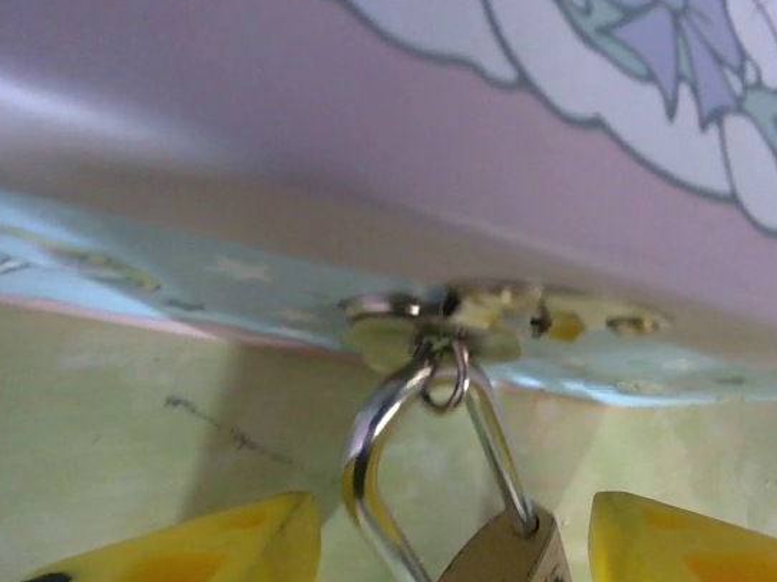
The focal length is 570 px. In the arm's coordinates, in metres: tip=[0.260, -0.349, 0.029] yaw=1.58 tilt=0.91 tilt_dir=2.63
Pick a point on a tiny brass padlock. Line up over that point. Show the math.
Tiny brass padlock: pixel (496, 581)
Going straight down, the gripper lands at: (410, 480)
Offset right in the picture ≈ 0.008 m
Offset up in the picture ≈ -0.016 m
Picture right, in the arm's axes = (cos(yaw), sin(yaw)) = (cos(1.58), sin(1.58)) = (-0.009, 1.000)
Picture up, in the arm's axes = (-sin(yaw), cos(yaw)) = (-1.000, -0.009)
Move = offset right · picture right + offset up · picture up = 0.008 · (-0.009, 1.000) + (-0.016) · (-1.000, -0.009) = (0.016, 0.008) m
Goal = tip + move = (0.260, -0.349) + (0.016, 0.008) = (0.276, -0.341) m
Distance to move = √(0.016² + 0.008²) = 0.018 m
Lined up already (within 0.02 m)? 0.018 < 0.02, so yes
